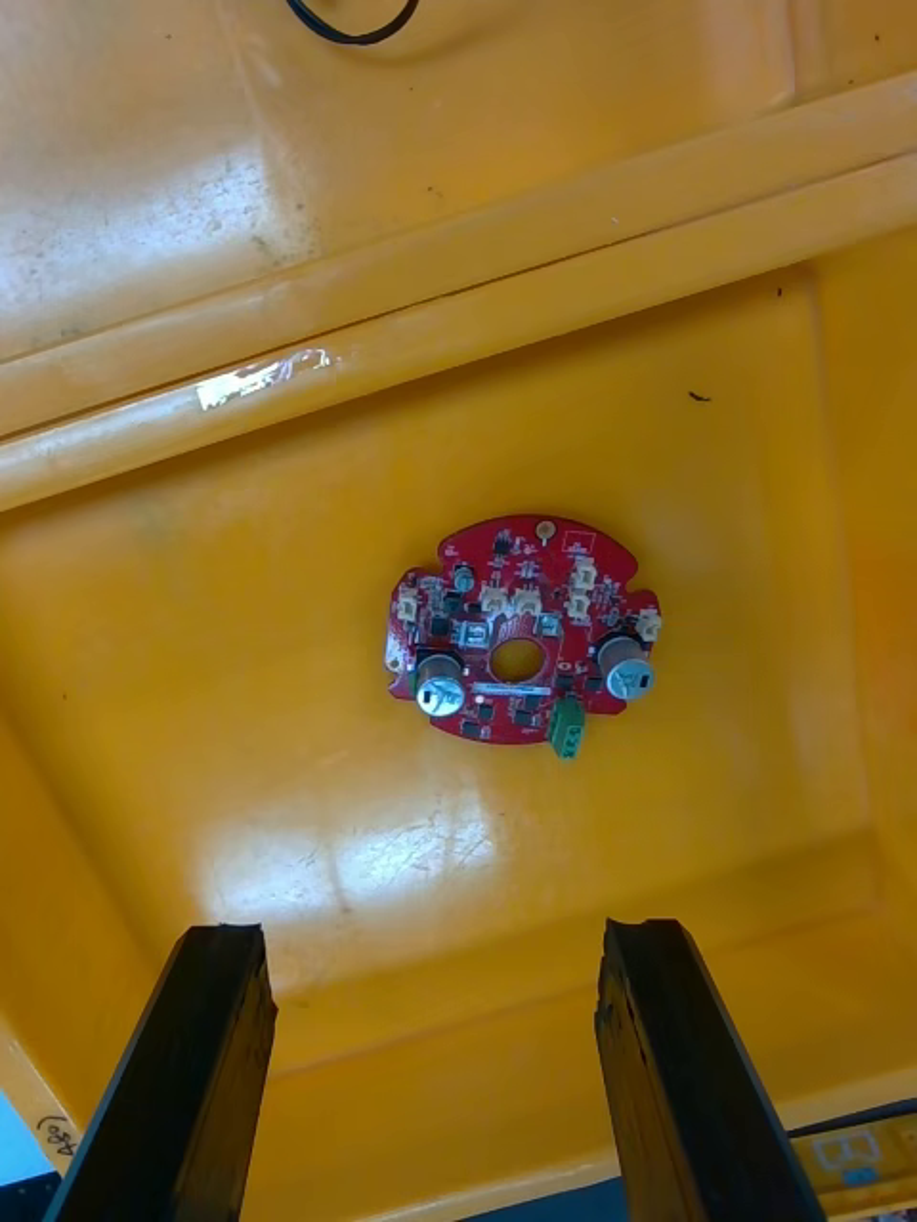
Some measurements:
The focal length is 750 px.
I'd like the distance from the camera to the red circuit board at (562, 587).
24.5 centimetres
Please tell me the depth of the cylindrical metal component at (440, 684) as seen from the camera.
24.5 centimetres
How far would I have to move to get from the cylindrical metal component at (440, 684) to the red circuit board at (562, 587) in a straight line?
5.1 centimetres
